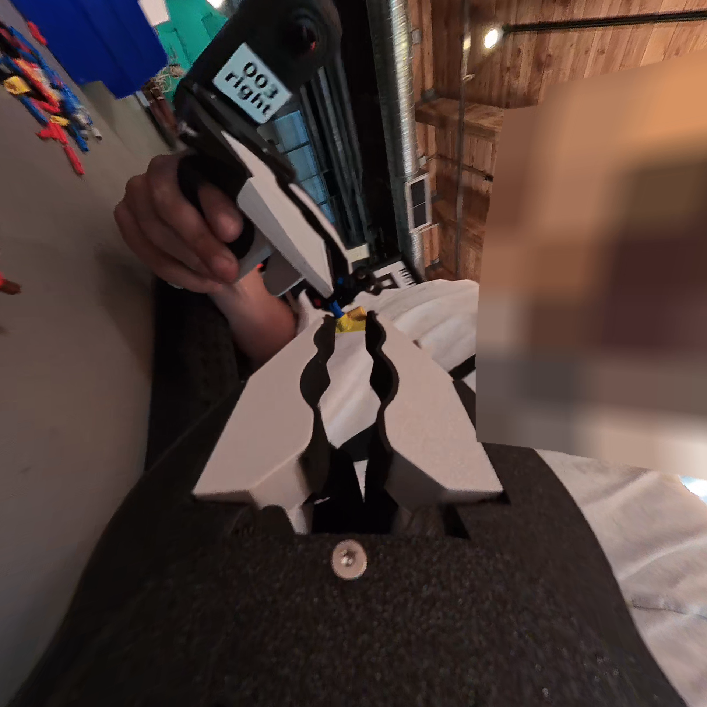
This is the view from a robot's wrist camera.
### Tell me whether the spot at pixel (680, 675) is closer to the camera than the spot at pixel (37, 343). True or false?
False.

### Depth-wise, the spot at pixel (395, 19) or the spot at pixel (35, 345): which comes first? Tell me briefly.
The spot at pixel (35, 345).

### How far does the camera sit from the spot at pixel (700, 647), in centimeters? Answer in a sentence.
The spot at pixel (700, 647) sits about 19 cm away.

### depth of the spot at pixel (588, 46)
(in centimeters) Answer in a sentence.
It's about 213 cm away.

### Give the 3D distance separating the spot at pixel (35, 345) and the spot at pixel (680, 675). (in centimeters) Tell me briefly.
Close to 41 cm.

